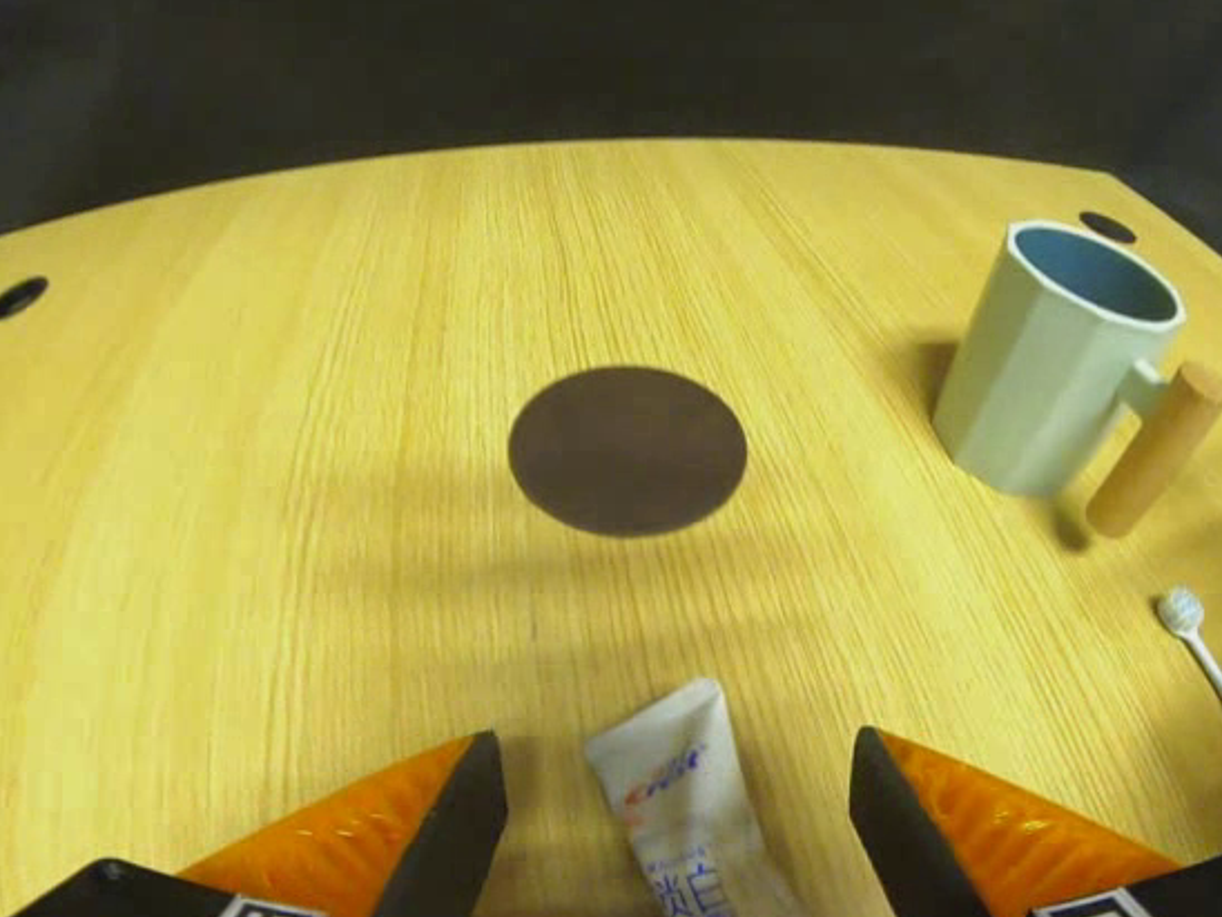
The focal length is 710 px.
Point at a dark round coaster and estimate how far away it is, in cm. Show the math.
Position in the image: (625, 436)
Opposite edges: (509, 451), (745, 451)
Size in the image = 745 - 509 = 236 px
True size ≈ 8.3 cm
Depth = focal length * true size / size in the image = 710 * 8.3 / 236 = 25.0 cm
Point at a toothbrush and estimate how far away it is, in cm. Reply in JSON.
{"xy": [1178, 607], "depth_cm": 20.4}
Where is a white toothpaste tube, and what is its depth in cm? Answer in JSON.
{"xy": [663, 759], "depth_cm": 16.2}
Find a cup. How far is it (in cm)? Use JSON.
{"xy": [1080, 306], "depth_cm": 19.4}
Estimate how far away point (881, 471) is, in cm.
25.0
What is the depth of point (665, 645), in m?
0.20
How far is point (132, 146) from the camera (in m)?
0.34
